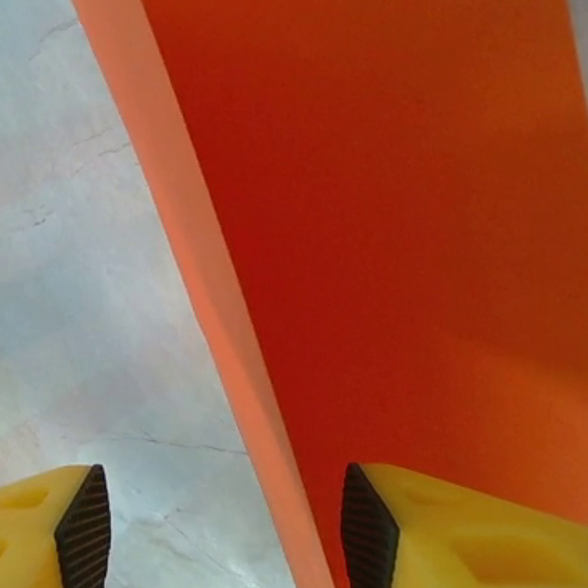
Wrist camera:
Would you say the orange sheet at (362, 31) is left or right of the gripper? Right.
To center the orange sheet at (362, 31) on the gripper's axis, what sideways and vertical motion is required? Right: 2 centimeters / up: 6 centimeters.
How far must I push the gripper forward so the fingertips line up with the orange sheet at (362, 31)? ~3 centimeters.
